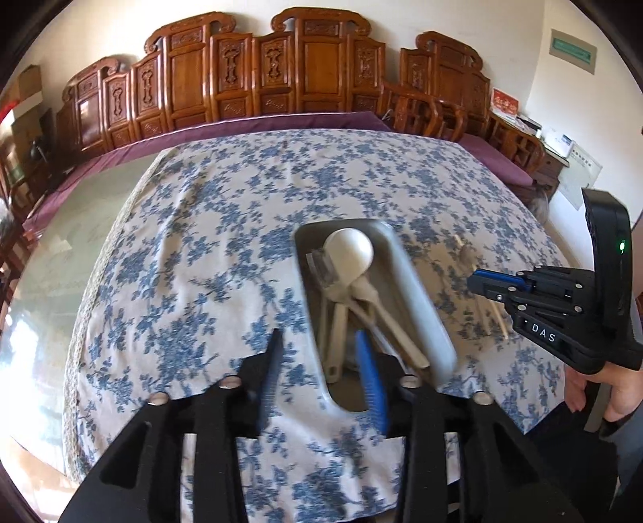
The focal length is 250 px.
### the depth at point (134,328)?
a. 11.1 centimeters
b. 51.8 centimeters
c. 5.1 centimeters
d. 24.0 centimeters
d.

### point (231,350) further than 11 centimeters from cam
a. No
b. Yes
b.

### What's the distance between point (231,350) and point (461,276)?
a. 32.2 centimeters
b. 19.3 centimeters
a.

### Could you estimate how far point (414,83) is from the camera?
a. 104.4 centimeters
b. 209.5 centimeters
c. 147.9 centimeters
a.

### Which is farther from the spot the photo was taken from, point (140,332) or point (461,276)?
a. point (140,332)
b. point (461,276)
b.

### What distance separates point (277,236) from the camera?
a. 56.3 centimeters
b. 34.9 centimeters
b.

